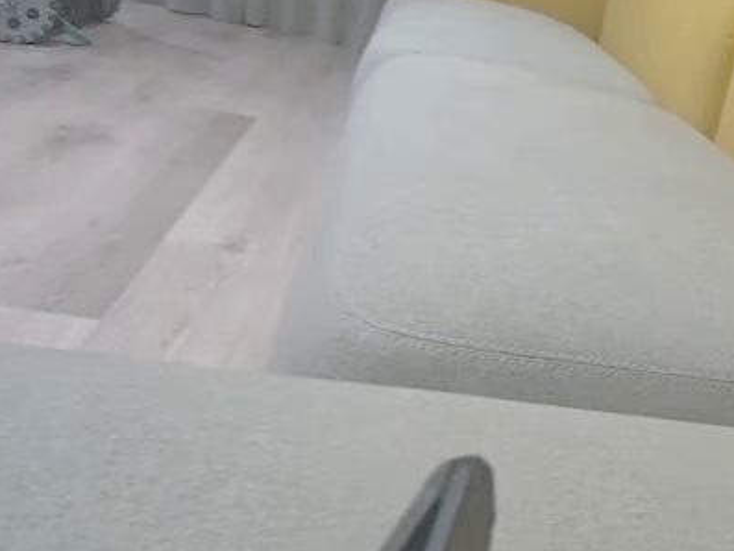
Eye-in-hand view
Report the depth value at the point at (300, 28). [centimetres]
367.5 centimetres
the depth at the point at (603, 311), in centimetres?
62.5 centimetres
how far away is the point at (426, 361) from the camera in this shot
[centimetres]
58.9 centimetres
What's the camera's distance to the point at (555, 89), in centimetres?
140.4 centimetres
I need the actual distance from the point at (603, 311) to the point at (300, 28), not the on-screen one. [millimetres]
3205 millimetres
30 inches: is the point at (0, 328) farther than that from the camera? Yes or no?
Yes
